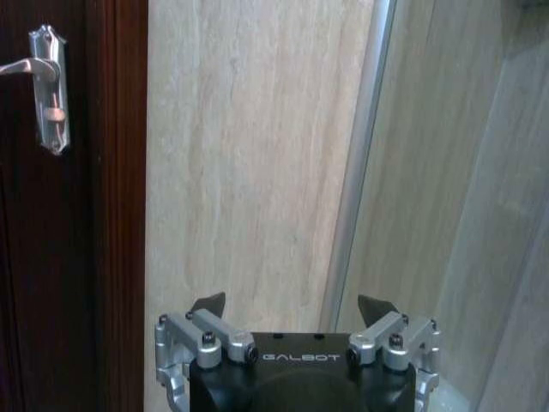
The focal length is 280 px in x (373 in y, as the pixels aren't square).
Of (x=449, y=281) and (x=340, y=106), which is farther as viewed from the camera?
(x=340, y=106)

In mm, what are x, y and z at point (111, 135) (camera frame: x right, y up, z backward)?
(-258, 85, -432)

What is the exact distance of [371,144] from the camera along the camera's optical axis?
0.710 m

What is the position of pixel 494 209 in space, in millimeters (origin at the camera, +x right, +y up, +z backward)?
(402, 0, -520)

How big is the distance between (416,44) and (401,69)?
4.8cm

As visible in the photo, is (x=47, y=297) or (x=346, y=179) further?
(x=346, y=179)

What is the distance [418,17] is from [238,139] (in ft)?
1.487

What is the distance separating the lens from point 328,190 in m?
0.729

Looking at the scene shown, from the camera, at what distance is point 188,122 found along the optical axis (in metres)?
0.501

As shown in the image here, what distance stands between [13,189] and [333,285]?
0.701 m

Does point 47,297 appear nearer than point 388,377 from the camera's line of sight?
No

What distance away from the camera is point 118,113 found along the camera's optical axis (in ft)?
1.407

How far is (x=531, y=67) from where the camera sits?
0.480 metres

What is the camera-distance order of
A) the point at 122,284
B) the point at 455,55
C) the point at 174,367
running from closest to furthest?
1. the point at 174,367
2. the point at 122,284
3. the point at 455,55

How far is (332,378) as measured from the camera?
0.116m

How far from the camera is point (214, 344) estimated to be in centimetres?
13.6

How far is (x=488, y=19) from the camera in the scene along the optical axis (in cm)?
52.7

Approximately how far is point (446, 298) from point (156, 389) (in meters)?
0.628

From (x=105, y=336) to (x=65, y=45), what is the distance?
37.6 cm

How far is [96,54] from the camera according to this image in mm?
411

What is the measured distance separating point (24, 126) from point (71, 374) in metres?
0.379

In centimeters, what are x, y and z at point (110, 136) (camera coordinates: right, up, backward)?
(-26.1, 8.3, -43.1)

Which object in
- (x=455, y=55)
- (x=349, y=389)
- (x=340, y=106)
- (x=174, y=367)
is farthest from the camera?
(x=340, y=106)
